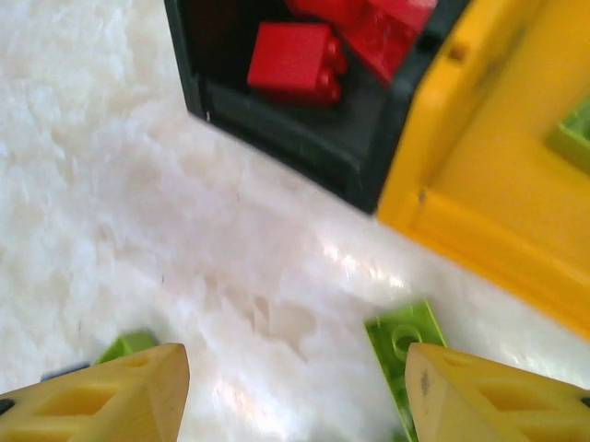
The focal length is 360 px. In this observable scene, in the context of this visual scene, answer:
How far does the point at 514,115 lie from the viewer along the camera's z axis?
6.72 inches

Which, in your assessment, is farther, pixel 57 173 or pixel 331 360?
pixel 57 173

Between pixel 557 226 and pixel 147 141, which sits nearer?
pixel 557 226

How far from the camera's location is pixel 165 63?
252 mm

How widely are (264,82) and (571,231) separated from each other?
16.0 centimetres

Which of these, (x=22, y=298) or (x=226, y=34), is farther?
(x=22, y=298)

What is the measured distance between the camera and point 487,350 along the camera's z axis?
170mm

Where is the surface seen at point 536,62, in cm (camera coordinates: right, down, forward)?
(11.4, -7.7, 17.0)

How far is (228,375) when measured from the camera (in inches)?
8.44

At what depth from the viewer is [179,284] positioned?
0.231m

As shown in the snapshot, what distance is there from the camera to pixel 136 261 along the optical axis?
0.804 feet

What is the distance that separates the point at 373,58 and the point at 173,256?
0.166 m

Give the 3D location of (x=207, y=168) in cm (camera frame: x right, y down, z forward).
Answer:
(-5.6, -3.6, 23.2)

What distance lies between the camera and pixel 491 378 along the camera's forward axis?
0.071 meters

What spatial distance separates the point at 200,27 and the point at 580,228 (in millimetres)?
196

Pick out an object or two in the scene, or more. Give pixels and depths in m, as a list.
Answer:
- black bin (304, 139): 0.163 m

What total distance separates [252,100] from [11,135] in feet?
0.830

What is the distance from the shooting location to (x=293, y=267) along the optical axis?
0.678 feet
